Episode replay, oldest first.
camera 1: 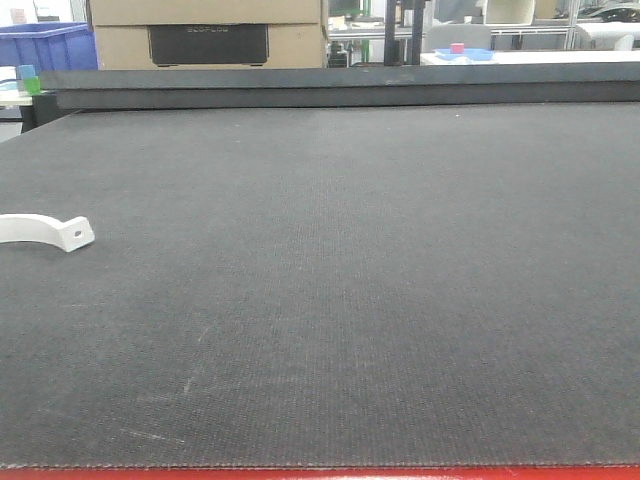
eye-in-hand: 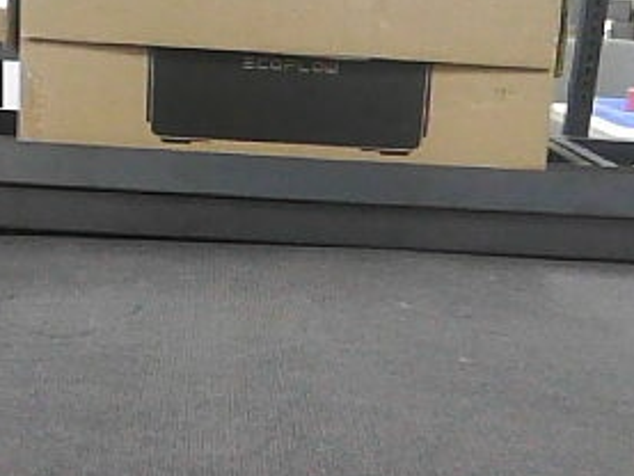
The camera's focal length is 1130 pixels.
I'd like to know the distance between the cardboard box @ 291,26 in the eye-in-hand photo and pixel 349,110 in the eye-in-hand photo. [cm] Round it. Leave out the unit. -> 9
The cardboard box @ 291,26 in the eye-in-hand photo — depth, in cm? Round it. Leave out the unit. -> 98
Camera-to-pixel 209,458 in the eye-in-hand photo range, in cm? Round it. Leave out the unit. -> 54
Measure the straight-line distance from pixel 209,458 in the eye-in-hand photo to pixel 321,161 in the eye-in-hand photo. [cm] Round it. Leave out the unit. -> 46
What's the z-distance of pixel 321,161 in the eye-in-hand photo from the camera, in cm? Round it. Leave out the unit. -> 97
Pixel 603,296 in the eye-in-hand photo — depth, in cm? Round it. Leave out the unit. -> 87
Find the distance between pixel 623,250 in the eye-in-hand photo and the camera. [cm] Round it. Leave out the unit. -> 105
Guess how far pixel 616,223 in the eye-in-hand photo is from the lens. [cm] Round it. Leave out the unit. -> 103
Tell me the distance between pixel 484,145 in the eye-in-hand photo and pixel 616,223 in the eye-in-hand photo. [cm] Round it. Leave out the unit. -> 13
